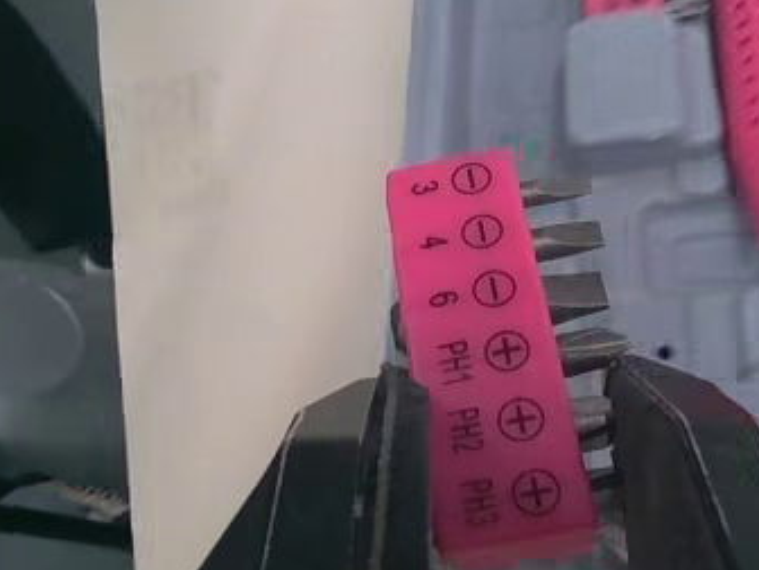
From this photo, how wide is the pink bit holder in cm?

Measured across, the pink bit holder comes to 1.6 cm.

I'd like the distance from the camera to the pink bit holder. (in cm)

In this image, the depth of the pink bit holder is roughly 9.6 cm.

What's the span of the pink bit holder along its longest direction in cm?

The estimate for the length of the pink bit holder is 4.7 cm.

